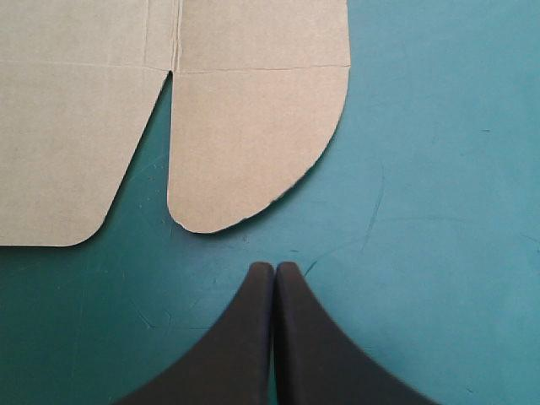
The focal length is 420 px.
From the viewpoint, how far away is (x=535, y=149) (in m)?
0.211

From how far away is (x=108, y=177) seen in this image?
214 millimetres

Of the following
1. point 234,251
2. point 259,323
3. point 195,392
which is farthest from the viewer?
point 234,251

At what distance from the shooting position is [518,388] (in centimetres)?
17.8

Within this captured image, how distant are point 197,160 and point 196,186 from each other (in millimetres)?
14

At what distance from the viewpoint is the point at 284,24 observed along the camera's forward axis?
0.777 ft

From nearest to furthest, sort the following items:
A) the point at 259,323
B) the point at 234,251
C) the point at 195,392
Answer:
the point at 195,392 < the point at 259,323 < the point at 234,251

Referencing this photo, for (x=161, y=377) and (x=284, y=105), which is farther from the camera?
(x=284, y=105)

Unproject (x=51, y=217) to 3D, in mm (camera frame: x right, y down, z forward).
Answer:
(-108, 17, 209)

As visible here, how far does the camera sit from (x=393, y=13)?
0.777 feet

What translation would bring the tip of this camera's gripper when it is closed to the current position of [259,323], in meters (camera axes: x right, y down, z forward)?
(-0.003, -0.003, -0.037)

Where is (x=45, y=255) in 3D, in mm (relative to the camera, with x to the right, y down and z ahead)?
(-109, 35, 204)

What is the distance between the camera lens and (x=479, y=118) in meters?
0.213

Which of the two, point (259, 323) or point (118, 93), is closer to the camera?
point (259, 323)

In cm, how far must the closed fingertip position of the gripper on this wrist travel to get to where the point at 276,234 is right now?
8.1

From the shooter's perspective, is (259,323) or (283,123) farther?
(283,123)

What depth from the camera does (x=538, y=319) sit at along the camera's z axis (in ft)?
0.617

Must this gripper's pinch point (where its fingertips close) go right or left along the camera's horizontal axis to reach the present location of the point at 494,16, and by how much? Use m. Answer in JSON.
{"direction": "right", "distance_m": 0.124}

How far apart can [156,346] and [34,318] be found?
0.196 feet

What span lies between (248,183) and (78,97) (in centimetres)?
10.6

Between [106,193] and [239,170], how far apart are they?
0.068 m

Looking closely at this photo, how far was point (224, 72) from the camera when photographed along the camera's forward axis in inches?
8.98

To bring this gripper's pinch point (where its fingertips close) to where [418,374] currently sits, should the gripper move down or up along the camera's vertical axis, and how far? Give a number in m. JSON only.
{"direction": "down", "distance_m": 0.052}

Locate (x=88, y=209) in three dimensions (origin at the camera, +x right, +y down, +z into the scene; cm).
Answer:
(-9.0, 1.3, 20.9)

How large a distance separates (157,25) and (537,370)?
10.05 inches

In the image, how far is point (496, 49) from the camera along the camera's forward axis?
0.223m

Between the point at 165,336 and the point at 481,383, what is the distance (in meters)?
0.139
